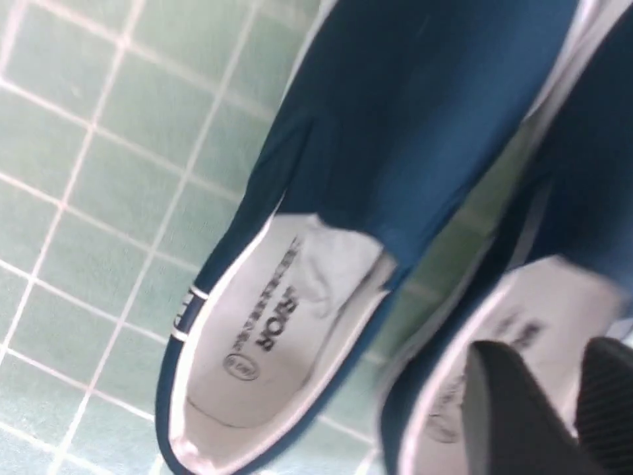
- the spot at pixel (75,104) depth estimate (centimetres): 27.8
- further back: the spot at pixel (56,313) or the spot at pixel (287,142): spot at pixel (56,313)
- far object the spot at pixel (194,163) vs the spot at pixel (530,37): spot at pixel (194,163)
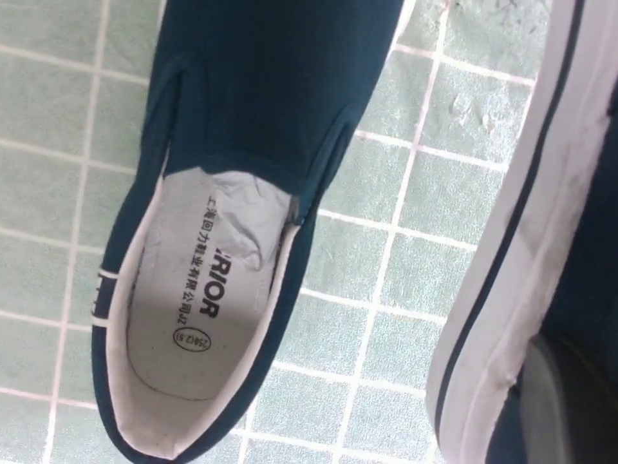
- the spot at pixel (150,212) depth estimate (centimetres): 21.5
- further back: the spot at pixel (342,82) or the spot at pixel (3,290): spot at pixel (3,290)
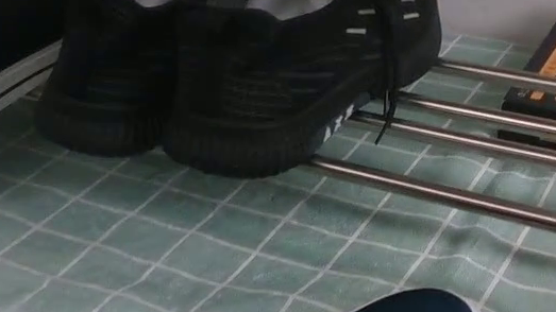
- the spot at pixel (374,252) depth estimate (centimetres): 60.0
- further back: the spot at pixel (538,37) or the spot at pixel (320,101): spot at pixel (538,37)
